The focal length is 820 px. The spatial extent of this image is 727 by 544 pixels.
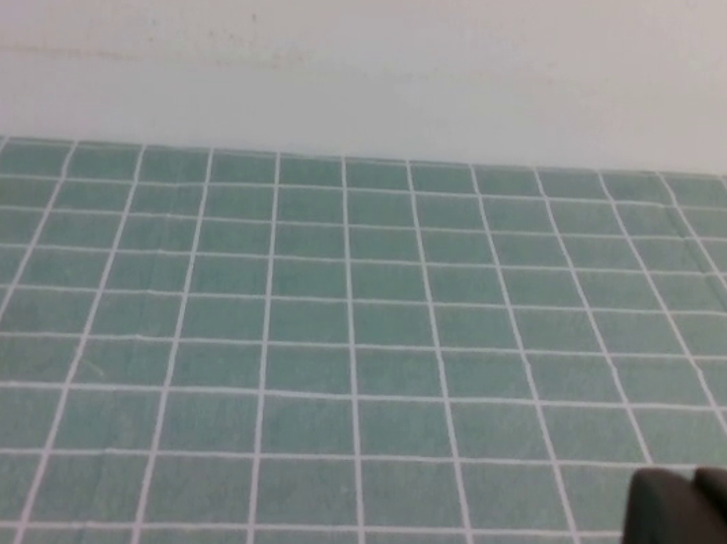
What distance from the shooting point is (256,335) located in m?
0.460

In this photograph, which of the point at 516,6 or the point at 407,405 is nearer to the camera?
the point at 407,405

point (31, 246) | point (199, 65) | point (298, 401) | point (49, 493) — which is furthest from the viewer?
point (199, 65)

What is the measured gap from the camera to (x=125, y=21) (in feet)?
1.835

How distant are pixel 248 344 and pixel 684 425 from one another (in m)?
0.238

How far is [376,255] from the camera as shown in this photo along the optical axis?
53.1 centimetres

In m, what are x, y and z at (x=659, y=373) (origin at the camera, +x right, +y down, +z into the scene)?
(0.168, 0.058, 0.471)

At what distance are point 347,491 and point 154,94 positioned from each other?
342mm

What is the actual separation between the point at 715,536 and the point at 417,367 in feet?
1.191

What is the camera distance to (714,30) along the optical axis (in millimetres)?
579

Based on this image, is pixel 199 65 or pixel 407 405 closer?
pixel 407 405

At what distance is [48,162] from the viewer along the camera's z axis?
22.70 inches

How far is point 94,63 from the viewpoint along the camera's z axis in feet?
1.889

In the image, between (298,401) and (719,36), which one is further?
(719,36)

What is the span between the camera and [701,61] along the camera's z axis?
1.947ft

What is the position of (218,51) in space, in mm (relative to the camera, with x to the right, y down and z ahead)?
(-100, -153, 574)

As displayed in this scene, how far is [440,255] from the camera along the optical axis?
1.766 feet

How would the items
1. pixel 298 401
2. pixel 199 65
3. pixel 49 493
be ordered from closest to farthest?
1. pixel 49 493
2. pixel 298 401
3. pixel 199 65

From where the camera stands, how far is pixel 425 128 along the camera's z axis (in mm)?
616

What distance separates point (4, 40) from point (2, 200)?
4.51 inches

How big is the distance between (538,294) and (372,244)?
0.365 feet

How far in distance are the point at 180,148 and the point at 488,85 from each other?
228 millimetres

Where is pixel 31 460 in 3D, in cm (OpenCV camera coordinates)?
(-15.3, 8.8, 37.8)
